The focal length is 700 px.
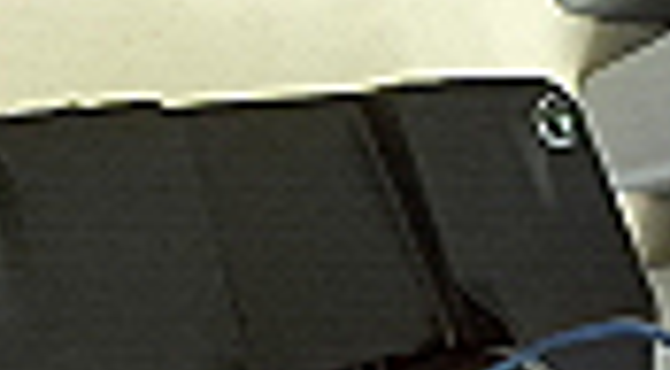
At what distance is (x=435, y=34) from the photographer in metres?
1.028

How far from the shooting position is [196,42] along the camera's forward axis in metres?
0.854

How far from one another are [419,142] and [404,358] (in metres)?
0.185

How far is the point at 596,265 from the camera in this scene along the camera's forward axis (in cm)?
65.4

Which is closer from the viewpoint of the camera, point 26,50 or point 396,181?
point 396,181

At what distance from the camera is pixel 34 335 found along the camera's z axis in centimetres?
43.6

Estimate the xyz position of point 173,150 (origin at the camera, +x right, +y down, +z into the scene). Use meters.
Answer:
(-0.116, -0.024, 0.505)

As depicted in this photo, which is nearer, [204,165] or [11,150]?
[11,150]

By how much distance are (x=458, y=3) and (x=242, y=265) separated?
0.679m

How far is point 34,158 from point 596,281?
490mm

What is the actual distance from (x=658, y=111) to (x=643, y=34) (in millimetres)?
296

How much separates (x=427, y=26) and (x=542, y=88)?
1.187 feet

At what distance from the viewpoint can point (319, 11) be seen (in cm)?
94.5

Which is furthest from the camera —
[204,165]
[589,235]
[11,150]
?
[589,235]

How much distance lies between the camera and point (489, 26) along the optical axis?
1084mm

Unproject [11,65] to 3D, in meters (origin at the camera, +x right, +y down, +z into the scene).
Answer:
(-0.340, -0.125, 0.750)

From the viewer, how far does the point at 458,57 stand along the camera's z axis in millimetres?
1039

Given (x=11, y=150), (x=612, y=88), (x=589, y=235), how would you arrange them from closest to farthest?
1. (x=11, y=150)
2. (x=589, y=235)
3. (x=612, y=88)

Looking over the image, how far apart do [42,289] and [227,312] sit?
118 mm

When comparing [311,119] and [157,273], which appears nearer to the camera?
[157,273]

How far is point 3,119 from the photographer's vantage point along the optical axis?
0.471m

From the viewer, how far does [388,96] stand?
62.4cm

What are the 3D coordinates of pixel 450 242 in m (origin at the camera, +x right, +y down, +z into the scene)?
(0.097, 0.049, 0.583)
